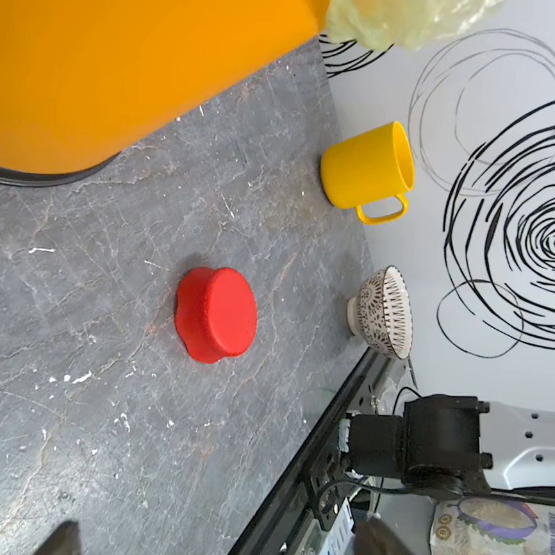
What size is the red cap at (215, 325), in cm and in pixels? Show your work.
Physical size ≈ 6.5 cm
Endpoints: (215, 362), (217, 270)
Size in the image = √((217 - 215)² + (362 - 270)²) = 92 px
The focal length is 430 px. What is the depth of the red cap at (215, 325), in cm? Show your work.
Distance = focal length · physical size / size in the image = 430 · 6.5 / 92 = 30.4 cm
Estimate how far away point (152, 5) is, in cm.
13.1
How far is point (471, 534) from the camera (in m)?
0.67
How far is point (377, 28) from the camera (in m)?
0.14
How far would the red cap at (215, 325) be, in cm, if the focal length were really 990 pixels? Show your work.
Distance = focal length · physical size / size in the image = 990 · 6.5 / 92 = 69.9 cm
